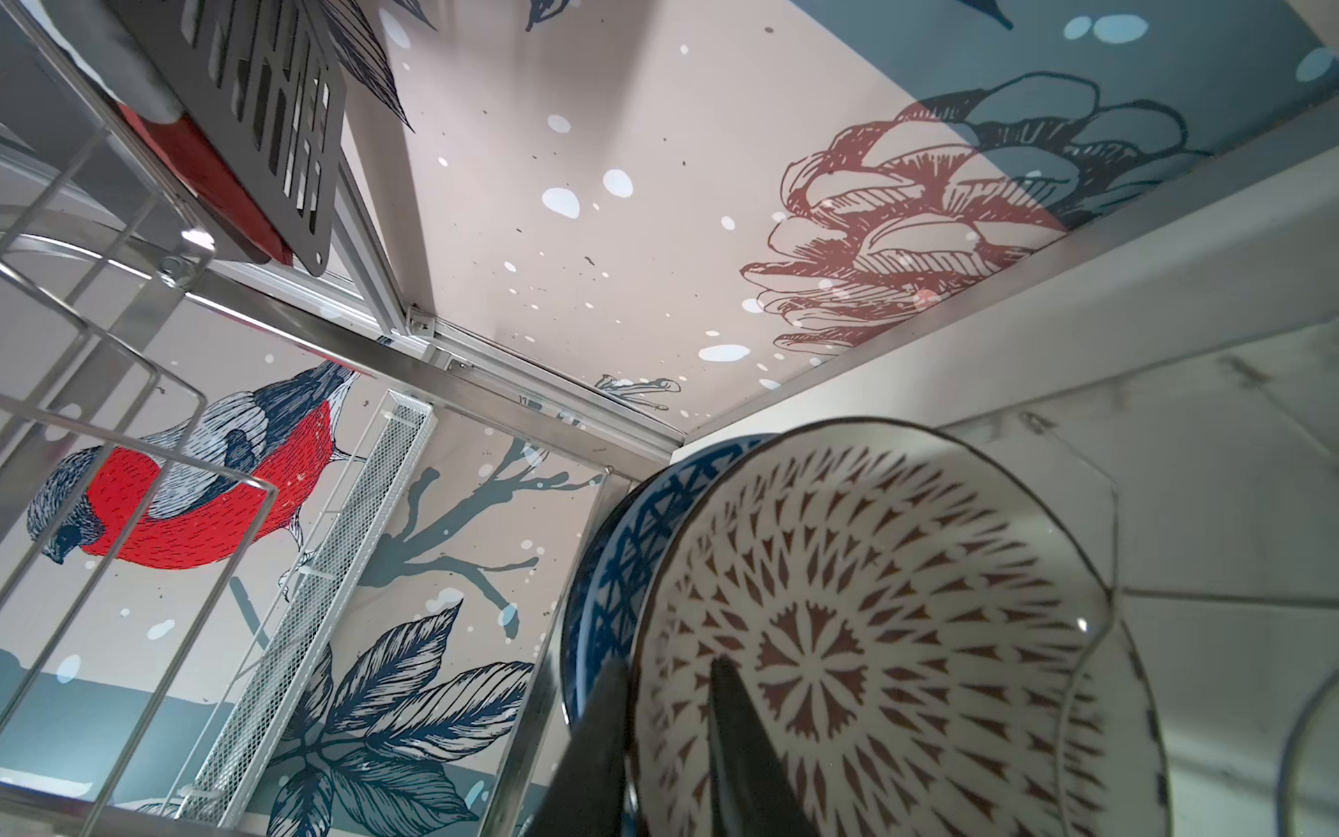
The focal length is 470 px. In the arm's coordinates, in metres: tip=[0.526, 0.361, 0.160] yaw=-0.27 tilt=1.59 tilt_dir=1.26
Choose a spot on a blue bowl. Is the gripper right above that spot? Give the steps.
Blue bowl: at (648, 524)
Where the gripper would land: (662, 680)
Gap right in the image ≈ 0.001 m
Gap up in the image ≈ 0.043 m
Image right, in the arm's axes = (cos(yaw), sin(yaw)) = (cos(-0.27), sin(-0.27)) = (0.964, -0.267)
Image up, in the arm's axes = (-sin(yaw), cos(yaw)) = (0.267, 0.964)
Move = gap right · image right + gap up · image up = 0.001 · (0.964, -0.267) + 0.043 · (0.267, 0.964) = (0.012, 0.041) m
New position = tip + move = (0.526, 0.361) + (0.012, 0.041) = (0.538, 0.402) m
Distance to move = √(0.012² + 0.041²) = 0.043 m
Lined up (within 0.02 m)? 0.043 ≥ 0.02, so no
